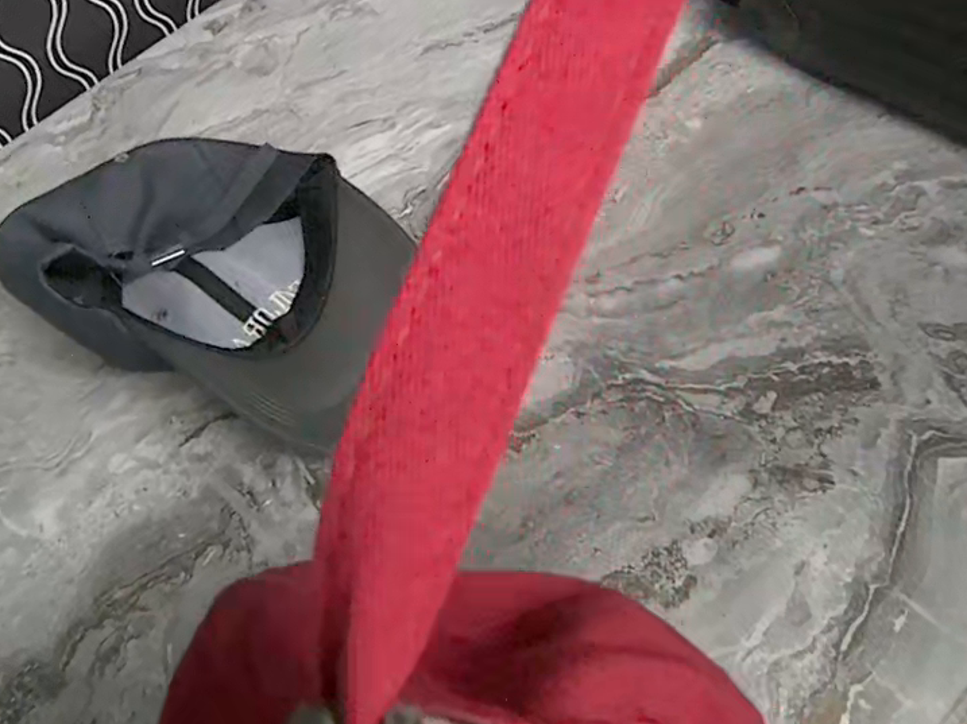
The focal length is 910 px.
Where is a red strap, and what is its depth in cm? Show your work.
Location: (425, 440)
Edges: (424, 235), (564, 292)
Size in pixels = √((564 - 424)² + (292 - 235)²) = 151 px
Actual size ≈ 1.7 cm
Distance from the camera = focal length × actual size / size in pixels = 910 × 1.7 / 151 = 10.2 cm
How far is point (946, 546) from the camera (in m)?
0.430
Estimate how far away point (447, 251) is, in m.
0.096
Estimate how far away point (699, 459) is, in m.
0.468
